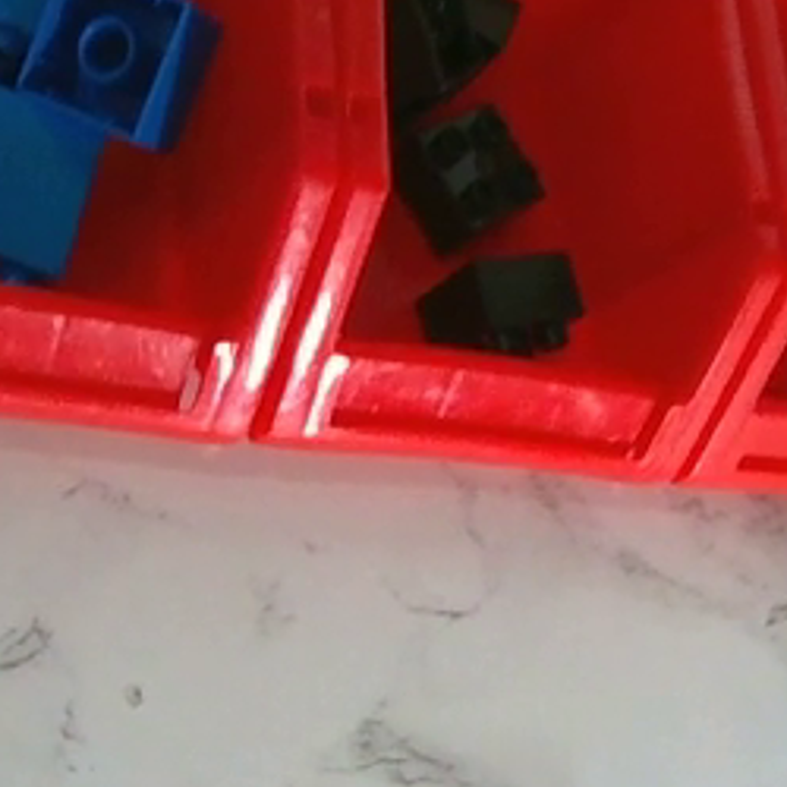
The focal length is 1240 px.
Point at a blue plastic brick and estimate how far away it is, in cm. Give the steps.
Position in the image: (121, 48)
Opposite edges: (43, 22), (197, 86)
Apparent size = √((197 − 43)² + (86 − 22)²) = 167 px
Real size ≈ 3.6 cm
Depth = focal length × real size / apparent size = 1240 × 3.6 / 167 = 26.7 cm
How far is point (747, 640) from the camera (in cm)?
36.5
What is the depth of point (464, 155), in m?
0.336
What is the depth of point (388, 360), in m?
0.277
